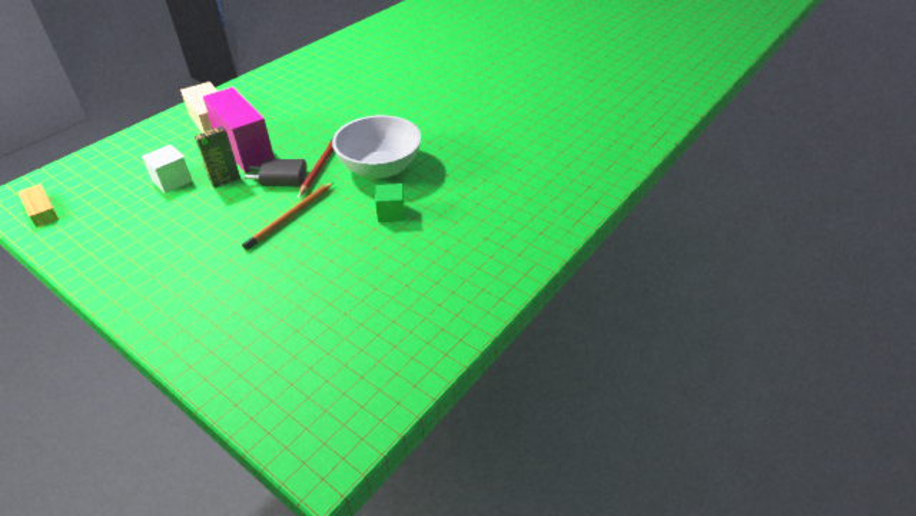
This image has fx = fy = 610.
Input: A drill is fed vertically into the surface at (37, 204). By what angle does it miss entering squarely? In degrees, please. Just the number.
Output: 1
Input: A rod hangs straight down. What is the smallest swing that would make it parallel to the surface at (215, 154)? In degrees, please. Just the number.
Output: 0
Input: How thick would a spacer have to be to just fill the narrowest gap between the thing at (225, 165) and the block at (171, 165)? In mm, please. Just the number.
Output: 23
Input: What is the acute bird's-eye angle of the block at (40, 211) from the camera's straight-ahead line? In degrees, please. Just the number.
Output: 38
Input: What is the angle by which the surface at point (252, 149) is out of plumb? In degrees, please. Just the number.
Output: 0
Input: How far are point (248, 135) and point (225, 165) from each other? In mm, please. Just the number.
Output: 41
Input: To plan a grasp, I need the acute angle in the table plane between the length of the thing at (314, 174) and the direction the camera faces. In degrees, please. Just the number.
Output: 12
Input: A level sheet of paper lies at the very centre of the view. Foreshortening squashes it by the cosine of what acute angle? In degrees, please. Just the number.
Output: 47
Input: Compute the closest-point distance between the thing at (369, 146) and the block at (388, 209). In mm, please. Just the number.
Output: 25
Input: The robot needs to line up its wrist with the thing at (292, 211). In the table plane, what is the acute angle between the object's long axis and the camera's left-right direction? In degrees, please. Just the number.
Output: 56
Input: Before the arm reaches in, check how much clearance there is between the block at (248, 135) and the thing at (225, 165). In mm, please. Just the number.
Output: 8
